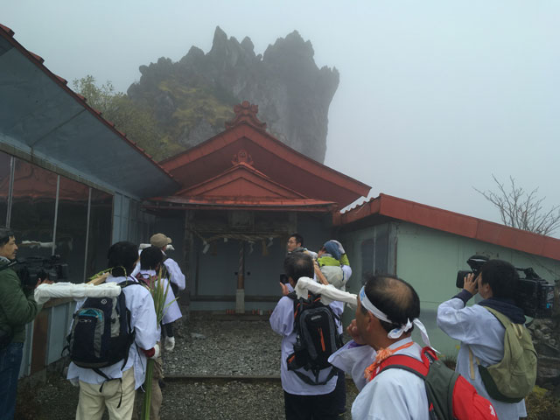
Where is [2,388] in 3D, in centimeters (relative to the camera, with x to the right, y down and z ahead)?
(-218, 139, 284)

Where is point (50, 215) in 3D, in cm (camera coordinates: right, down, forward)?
(-319, 8, 504)

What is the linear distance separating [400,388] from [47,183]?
17.2ft

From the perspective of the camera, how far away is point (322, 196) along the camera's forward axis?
11.1 m

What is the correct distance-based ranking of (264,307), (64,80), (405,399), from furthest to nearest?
1. (264,307)
2. (64,80)
3. (405,399)

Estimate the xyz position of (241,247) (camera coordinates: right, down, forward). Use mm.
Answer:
(-1026, 1003, 9766)

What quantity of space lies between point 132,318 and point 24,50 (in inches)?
92.8

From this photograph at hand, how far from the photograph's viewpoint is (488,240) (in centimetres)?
593

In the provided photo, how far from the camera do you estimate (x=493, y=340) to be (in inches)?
97.6

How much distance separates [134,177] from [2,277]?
5.10m

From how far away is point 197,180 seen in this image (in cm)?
1104

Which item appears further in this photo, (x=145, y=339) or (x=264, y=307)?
(x=264, y=307)

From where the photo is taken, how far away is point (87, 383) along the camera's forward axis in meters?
2.73

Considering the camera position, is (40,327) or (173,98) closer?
(40,327)

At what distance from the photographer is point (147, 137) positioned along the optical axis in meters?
29.0

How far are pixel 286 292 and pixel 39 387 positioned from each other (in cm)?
384

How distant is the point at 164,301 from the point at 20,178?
2.48m

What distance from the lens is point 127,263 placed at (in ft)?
9.55

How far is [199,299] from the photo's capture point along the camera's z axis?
1050 centimetres

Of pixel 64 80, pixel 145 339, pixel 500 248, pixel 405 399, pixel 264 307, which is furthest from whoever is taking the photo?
pixel 264 307

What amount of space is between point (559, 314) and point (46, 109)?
7.33 m

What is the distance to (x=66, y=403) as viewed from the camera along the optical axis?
15.1 feet

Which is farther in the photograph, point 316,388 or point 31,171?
point 31,171
